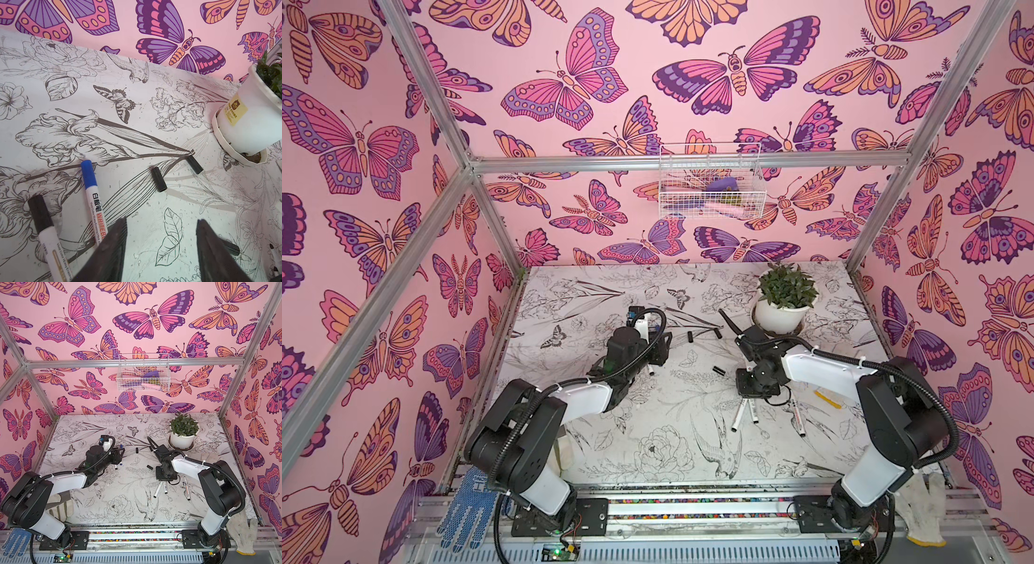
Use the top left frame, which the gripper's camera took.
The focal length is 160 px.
how far forward must the claw go to be level with the black-capped pen seen at <47, 234>

Counting only the direction the gripper points, the black-capped pen seen at <47, 234> is ahead of the jaw tips by 3.7 cm.

In the direction the fingers point, how far is the blue-capped pen seen at <93, 202> ahead of the jaws?

Ignoring sideways offset, the blue-capped pen seen at <93, 202> is ahead of the fingertips along the approach axis by 6.9 cm.

Sideways, where's the black-capped pen seen at <47, 234> compared to the fingertips?

To line the gripper up with the black-capped pen seen at <47, 234>, it needs to move 10.8 cm to the left.

